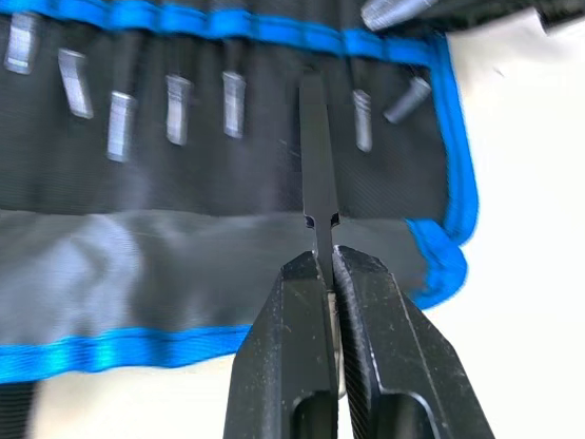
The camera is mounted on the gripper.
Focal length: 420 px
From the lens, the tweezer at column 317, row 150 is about 134 millimetres away.
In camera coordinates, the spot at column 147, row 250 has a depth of 125 millimetres.
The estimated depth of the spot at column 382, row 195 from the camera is 156 millimetres.
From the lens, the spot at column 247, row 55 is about 162 millimetres away.
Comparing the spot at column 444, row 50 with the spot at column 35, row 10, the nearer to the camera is the spot at column 35, row 10.
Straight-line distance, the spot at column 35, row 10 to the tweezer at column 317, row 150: 113 millimetres.
